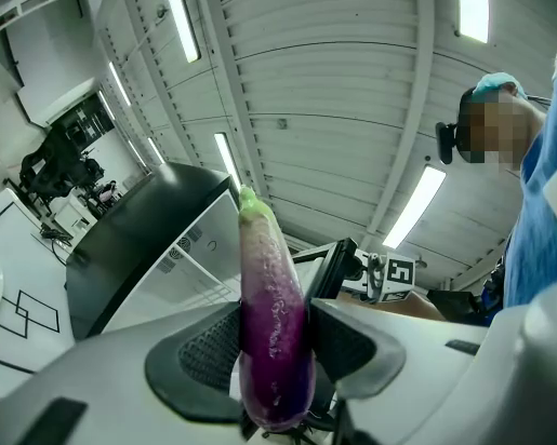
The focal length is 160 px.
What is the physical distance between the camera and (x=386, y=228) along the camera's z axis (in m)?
2.174

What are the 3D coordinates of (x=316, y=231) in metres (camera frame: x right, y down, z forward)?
(0.751, 0.182, 3.205)

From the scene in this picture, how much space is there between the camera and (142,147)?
4319 millimetres

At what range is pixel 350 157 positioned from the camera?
1.764 metres

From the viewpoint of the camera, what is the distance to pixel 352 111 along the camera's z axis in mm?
1384

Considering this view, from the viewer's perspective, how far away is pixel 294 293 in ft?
0.302

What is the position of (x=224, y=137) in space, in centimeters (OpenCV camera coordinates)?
(-74.7, -118.5, 206.3)

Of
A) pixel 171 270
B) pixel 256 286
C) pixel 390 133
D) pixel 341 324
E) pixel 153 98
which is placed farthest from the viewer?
pixel 153 98

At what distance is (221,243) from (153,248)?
17.05 inches

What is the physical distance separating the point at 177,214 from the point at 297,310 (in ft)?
0.934

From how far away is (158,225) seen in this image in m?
0.270

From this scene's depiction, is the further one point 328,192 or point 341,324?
point 328,192

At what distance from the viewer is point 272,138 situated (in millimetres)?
2151

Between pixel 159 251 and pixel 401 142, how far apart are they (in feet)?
5.873

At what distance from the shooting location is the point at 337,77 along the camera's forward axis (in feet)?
3.926

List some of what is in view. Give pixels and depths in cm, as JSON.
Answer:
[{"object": "eggplant", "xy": [273, 315], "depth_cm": 8.4}]

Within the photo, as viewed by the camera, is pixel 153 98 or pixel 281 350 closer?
pixel 281 350

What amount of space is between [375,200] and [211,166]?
336.2 cm
